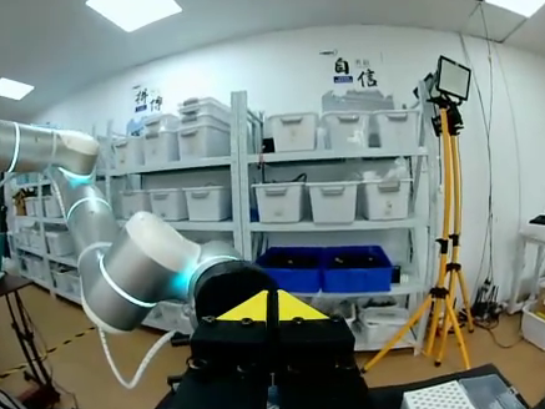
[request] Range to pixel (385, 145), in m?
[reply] About 1.431 meters.
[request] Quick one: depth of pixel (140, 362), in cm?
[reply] 144.1 centimeters from the camera.
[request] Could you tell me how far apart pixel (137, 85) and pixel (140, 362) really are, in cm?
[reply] Straight line: 263.7 centimeters.
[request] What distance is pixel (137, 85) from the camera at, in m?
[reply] It's 2.381 meters away.
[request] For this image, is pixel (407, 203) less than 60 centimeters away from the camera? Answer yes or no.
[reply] No
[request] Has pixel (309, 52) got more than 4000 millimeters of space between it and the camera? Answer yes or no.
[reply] No
